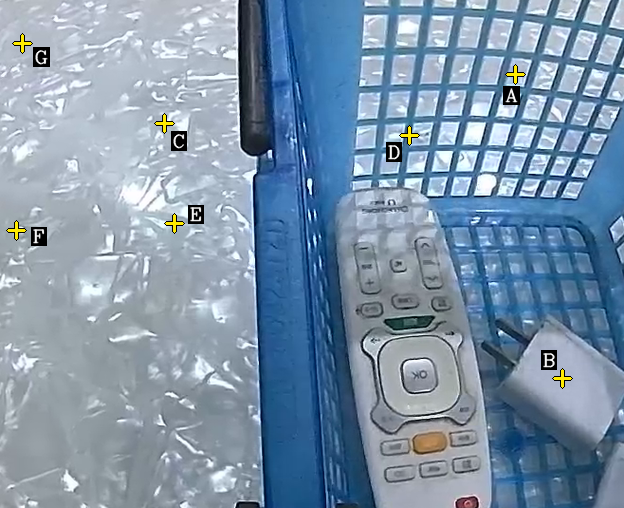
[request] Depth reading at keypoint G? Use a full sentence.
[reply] From the lens, keypoint G is about 338 mm away.
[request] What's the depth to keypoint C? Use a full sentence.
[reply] Relative to the camera, keypoint C sits at a depth of 294 mm.
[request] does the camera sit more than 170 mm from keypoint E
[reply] Yep
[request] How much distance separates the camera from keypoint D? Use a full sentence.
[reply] Keypoint D has a depth from the camera of 222 mm.
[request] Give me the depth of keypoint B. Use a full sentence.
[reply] Seen from the camera, keypoint B lies at a depth of 205 mm.
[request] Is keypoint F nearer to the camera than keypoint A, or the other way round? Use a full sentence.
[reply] When keypoint A and keypoint F are compared by distance to the camera, the closer is keypoint A.
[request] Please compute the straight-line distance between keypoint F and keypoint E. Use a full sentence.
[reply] The distance from keypoint F to keypoint E is 82 mm.
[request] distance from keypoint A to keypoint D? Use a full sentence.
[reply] From keypoint A to keypoint D it is 48 mm.
